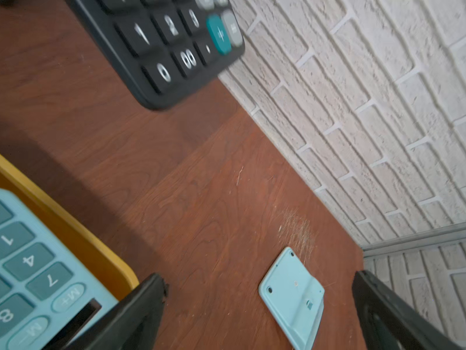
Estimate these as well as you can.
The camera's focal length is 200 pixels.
After a 180-degree roll of the camera about its lens axis, is the black calculator at 168,44 pictured to the left or right of the pale blue-grey calculator at 50,299?
left
Placing cropped thumbnails of the pale blue-grey calculator at 50,299 and the black calculator at 168,44 side by side in their original left-to-right order, which would be at the left end, the black calculator at 168,44 or the pale blue-grey calculator at 50,299?
the pale blue-grey calculator
If y counts upward from the bottom of the image, does min(y of the black calculator at 168,44, y of the pale blue-grey calculator at 50,299) equal the y of the black calculator at 168,44?
no
